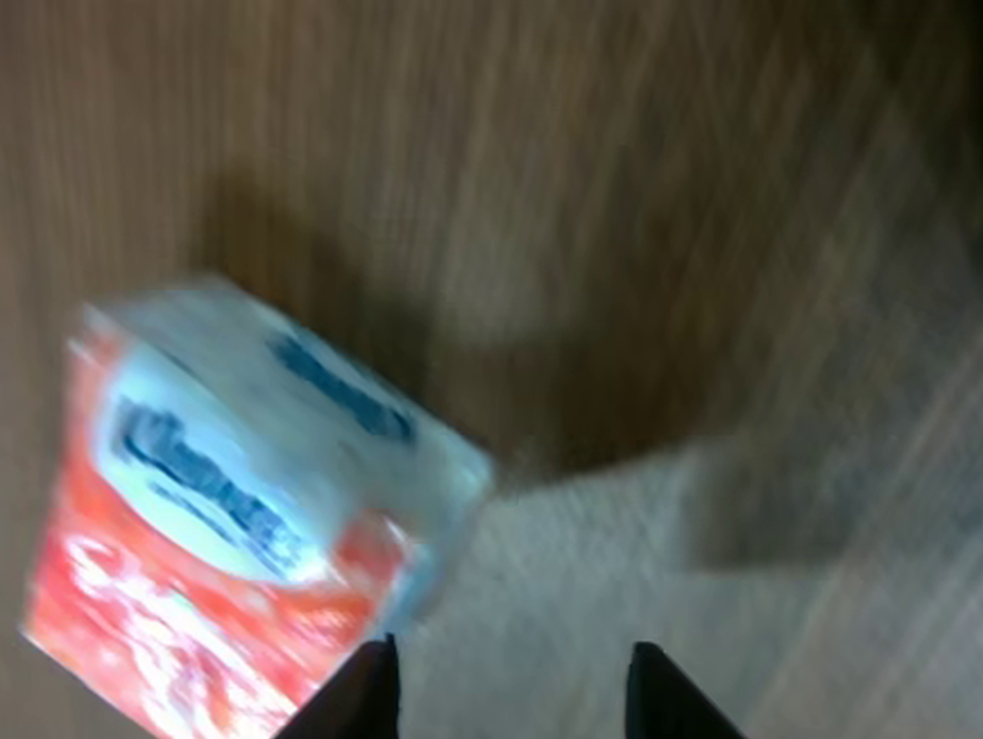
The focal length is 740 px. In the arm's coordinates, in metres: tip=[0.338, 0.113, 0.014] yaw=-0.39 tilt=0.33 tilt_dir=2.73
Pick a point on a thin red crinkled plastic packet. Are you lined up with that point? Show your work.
Thin red crinkled plastic packet: at (270, 490)
Going straight down, the gripper lands at: (562, 564)
Error right in the picture ≈ -0.031 m
Error up in the picture ≈ 0.023 m
Picture right, in the arm's axes = (cos(yaw), sin(yaw)) = (cos(-0.39), sin(-0.39)) = (0.925, -0.380)
Picture up, in the arm's axes = (-sin(yaw), cos(yaw)) = (0.380, 0.925)
Move = error right × picture right + error up × picture up = -0.031 × (0.925, -0.380) + 0.023 × (0.380, 0.925) = (-0.020, 0.033) m
Target = tip + move = (0.338, 0.113) + (-0.020, 0.033) = (0.318, 0.146) m
Distance to move = √((-0.020)² + 0.033²) = 0.039 m
Lined up (within 0.02 m)? 0.039 ≥ 0.02, so no
